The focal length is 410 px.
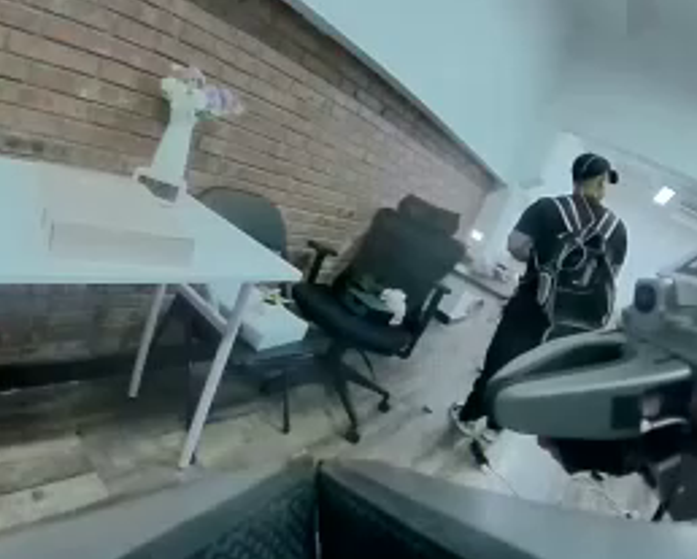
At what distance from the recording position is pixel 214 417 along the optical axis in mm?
1487

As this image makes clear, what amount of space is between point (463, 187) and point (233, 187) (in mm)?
2251

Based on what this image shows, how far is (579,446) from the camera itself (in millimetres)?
219

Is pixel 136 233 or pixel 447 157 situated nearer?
pixel 136 233

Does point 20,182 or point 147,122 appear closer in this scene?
point 20,182

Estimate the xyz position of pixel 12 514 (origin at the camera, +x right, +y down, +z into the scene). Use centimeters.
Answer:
(-83.8, 61.9, 77.4)

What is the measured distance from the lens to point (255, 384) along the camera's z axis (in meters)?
1.795

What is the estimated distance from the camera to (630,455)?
0.216 m

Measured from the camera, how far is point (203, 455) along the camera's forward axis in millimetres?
1300

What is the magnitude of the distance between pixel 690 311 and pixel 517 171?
3.871m

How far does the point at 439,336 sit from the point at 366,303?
1.812 m

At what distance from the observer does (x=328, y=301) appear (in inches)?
74.03

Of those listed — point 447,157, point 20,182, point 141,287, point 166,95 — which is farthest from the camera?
point 447,157

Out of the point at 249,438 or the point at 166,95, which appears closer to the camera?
the point at 166,95

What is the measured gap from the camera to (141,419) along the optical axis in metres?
1.302

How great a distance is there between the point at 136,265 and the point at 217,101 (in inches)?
25.14

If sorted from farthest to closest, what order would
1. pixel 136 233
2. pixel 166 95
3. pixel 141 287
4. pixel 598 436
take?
1. pixel 141 287
2. pixel 166 95
3. pixel 136 233
4. pixel 598 436

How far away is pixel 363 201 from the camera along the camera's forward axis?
2152 mm

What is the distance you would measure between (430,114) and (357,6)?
2.987 ft

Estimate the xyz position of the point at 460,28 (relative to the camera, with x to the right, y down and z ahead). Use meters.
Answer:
(0.590, -1.268, 1.848)

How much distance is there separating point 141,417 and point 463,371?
7.650ft

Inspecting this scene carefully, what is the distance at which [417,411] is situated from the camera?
2212 millimetres

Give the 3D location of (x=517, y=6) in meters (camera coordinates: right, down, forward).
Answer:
(1.113, -1.725, 2.230)
